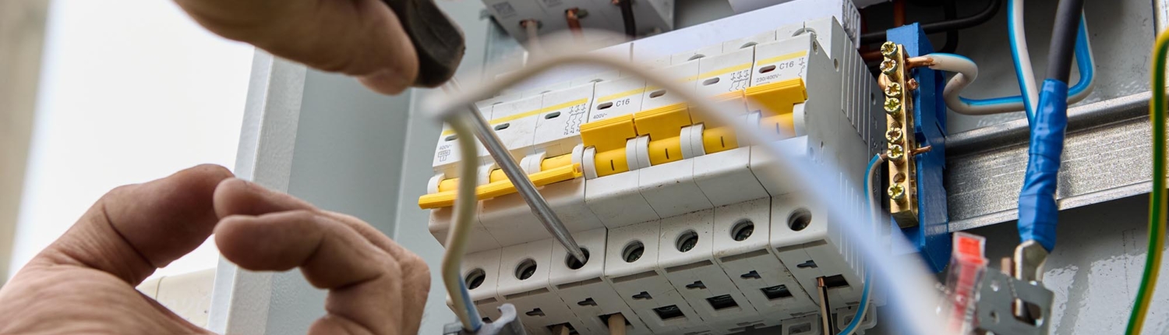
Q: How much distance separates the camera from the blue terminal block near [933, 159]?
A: 0.582 meters.
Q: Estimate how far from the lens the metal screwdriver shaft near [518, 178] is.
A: 0.545 meters.
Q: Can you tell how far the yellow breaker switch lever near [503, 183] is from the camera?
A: 0.574 meters.
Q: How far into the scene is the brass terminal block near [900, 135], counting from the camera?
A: 0.571 meters.
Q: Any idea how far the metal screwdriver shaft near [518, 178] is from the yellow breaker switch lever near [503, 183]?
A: 0.029 meters.
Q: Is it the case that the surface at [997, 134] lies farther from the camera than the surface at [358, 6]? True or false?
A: True.
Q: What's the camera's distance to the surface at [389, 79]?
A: 0.405 meters.
